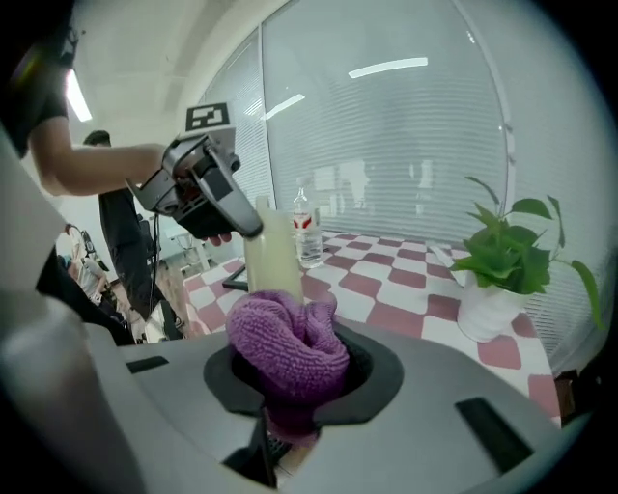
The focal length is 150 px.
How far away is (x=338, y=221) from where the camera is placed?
688 mm

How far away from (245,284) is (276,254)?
22.8 centimetres

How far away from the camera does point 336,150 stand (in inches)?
22.37

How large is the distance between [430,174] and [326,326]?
60.5 cm

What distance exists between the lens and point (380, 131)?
43.7cm

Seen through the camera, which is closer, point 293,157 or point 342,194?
point 342,194

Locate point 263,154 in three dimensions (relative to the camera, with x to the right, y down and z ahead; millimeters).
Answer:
(-282, -570, 815)

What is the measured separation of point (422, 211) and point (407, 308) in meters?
0.42

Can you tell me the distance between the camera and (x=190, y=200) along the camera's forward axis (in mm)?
161

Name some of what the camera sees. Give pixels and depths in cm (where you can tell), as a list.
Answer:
- container (272, 259): 14.1 cm
- bunched purple cloth (289, 344)
- potted plant (502, 280)

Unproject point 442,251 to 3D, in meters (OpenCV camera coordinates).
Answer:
(0.433, 0.021, 0.368)

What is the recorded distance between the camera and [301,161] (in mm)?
690

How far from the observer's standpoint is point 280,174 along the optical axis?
799 millimetres

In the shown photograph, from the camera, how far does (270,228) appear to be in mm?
148

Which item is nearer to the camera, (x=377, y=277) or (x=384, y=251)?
(x=377, y=277)

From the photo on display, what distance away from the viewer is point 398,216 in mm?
519

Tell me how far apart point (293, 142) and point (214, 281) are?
0.74 metres

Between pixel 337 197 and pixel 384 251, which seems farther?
pixel 337 197
